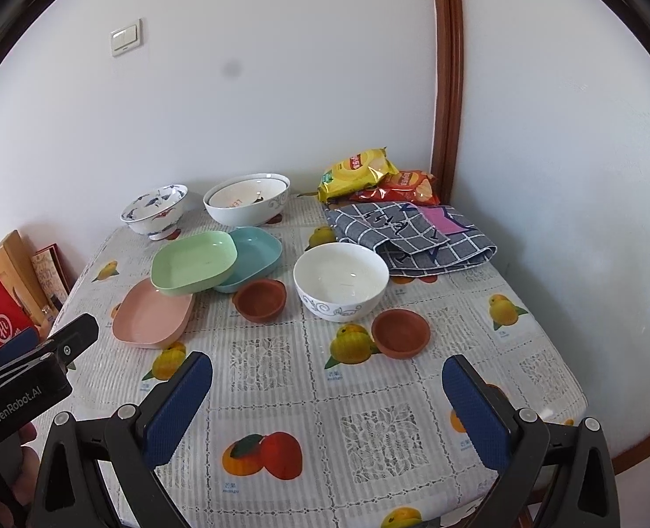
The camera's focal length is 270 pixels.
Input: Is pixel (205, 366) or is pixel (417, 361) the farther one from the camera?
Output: Pixel (417, 361)
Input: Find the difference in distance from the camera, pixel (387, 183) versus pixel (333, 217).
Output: 9.5 cm
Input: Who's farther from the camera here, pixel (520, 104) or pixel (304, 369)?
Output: Pixel (520, 104)
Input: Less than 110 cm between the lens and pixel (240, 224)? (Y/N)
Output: Y
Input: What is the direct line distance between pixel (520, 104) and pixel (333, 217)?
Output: 47.8 cm
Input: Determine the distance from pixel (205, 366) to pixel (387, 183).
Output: 57.0 cm
